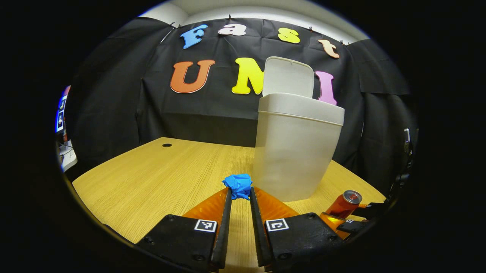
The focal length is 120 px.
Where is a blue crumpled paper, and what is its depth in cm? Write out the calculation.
Location: (237, 185)
Opposite edges: (225, 186), (252, 187)
Size in pixels = √((252 - 225)² + (187 - 186)²) = 27 px
True size ≈ 3.2 cm
Depth = focal length × true size / size in pixels = 120 × 3.2 / 27 = 14.2 cm
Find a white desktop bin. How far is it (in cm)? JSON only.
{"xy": [296, 151], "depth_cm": 21.0}
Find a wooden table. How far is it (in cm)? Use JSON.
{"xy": [152, 178], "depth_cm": 26.6}
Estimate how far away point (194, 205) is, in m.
0.218
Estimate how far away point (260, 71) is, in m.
0.600
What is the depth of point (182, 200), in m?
0.224
